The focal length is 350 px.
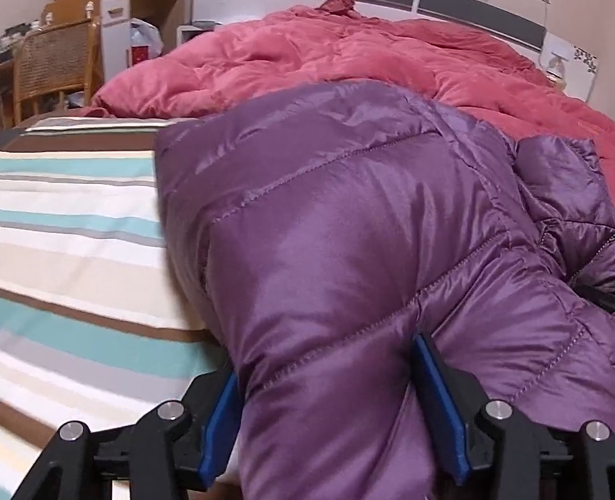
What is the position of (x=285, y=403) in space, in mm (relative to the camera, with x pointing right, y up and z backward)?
(-7, -42, -90)

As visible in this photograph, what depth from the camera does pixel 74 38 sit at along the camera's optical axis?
0.901 meters

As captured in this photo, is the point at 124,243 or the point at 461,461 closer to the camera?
the point at 461,461

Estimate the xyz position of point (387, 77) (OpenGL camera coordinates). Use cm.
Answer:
(16.7, 37.3, -67.8)

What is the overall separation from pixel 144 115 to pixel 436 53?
3.561 feet

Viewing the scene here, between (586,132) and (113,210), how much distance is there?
1.116 meters

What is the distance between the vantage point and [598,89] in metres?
1.752

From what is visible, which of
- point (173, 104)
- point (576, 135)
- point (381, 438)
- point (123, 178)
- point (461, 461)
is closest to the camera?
point (461, 461)

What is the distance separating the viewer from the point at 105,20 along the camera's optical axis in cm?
133.6

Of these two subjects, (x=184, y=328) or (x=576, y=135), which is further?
(x=576, y=135)

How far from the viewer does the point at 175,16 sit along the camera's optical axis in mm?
2047

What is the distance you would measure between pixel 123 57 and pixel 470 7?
2.176 metres

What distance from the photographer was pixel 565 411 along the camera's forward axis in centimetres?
7.6

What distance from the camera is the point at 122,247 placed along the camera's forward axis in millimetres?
253

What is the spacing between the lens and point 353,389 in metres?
0.091

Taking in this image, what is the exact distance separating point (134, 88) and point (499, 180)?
62.4 cm

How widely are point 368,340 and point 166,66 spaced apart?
27.75 inches

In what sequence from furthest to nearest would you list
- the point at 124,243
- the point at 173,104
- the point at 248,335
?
the point at 173,104 → the point at 124,243 → the point at 248,335

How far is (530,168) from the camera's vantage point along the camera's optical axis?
0.181 metres

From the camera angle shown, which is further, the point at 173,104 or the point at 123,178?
the point at 173,104

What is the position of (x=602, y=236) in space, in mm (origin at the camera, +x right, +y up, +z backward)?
(170, 9, -151)

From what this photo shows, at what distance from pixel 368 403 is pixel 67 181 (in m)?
0.384

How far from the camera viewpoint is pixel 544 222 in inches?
6.38
